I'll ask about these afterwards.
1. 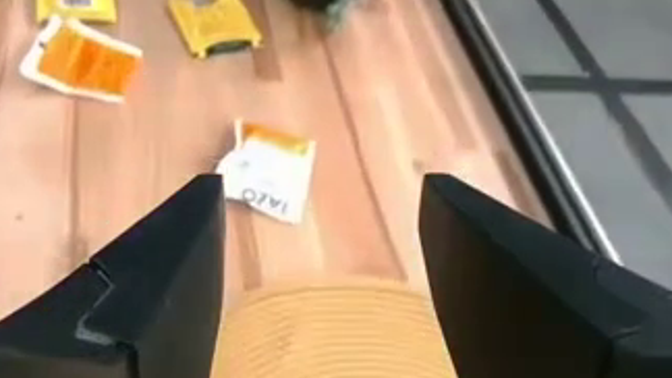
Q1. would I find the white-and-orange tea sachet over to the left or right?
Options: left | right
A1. left

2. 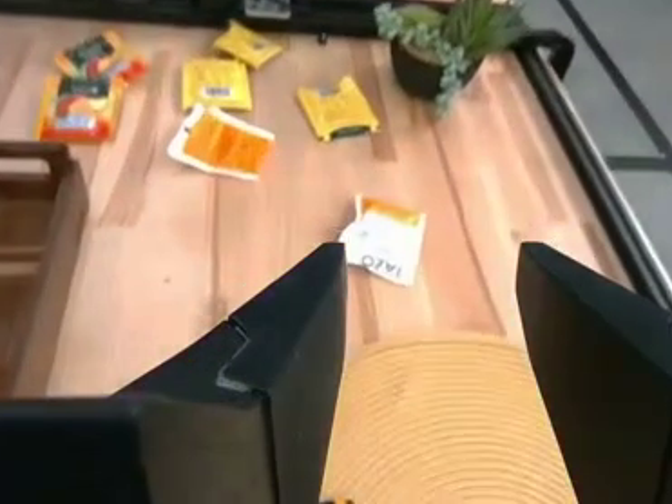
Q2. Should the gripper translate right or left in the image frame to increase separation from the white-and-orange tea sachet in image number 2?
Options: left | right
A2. right

